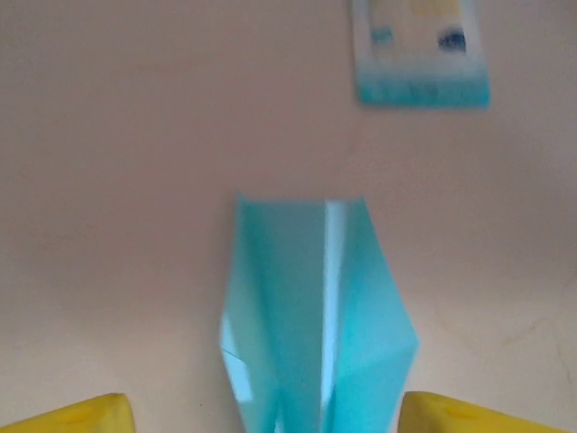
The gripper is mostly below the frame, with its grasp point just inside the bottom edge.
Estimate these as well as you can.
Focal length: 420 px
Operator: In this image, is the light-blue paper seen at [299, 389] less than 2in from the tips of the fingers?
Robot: no
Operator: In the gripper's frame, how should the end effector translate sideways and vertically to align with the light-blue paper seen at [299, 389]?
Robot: 0.7in right, 3.1in down
